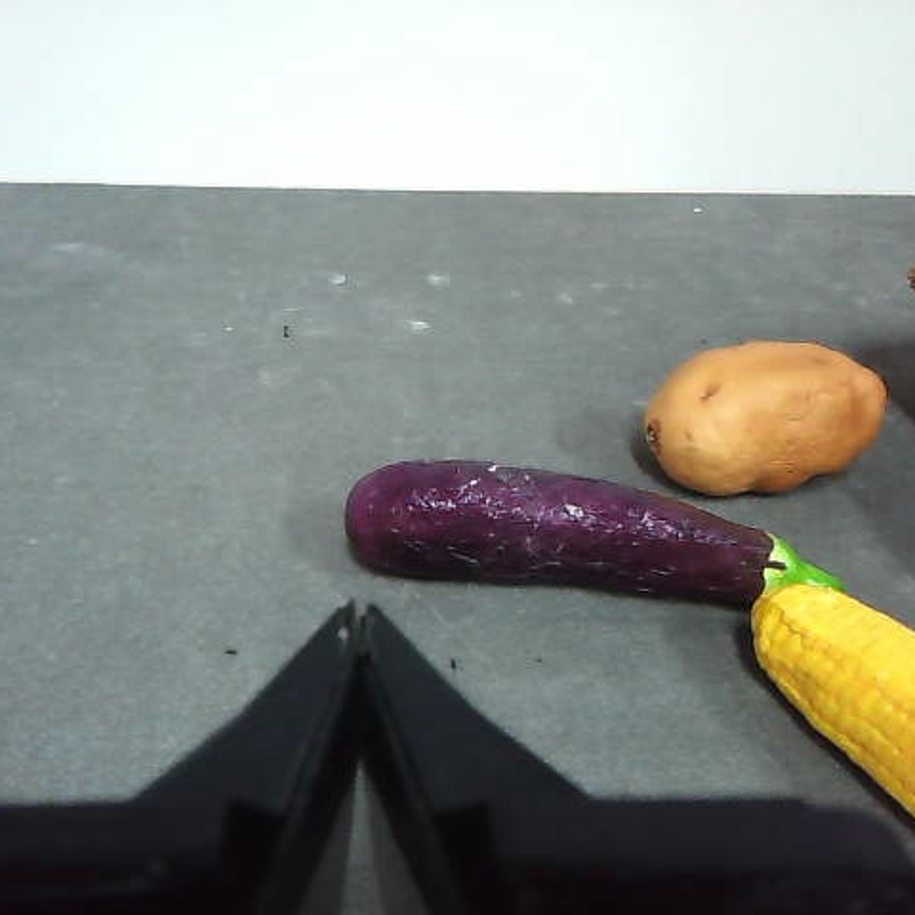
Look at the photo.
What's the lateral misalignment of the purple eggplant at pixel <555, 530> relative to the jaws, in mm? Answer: Measured sideways from the fingers, the position of the purple eggplant at pixel <555, 530> is 68 mm right.
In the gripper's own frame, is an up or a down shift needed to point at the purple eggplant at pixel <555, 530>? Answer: For pointing at the purple eggplant at pixel <555, 530>, the required vertical shift in the gripper's own frame is down.
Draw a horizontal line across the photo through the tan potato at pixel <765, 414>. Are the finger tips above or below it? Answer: The finger tips appear below the tan potato at pixel <765, 414> in the photo.
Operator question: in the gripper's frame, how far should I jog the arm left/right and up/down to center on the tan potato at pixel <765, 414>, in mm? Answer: The sideways and vertical offset from the gripper's axis to the tan potato at pixel <765, 414> is 159 mm right and 31 mm down.
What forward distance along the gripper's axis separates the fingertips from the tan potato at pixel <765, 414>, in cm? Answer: The axial distance from the jaws to the tan potato at pixel <765, 414> is 21.0 cm.
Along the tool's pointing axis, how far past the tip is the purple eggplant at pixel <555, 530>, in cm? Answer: Counting only the direction the gripper points, the purple eggplant at pixel <555, 530> is ahead of the jaw tips by 15.3 cm.
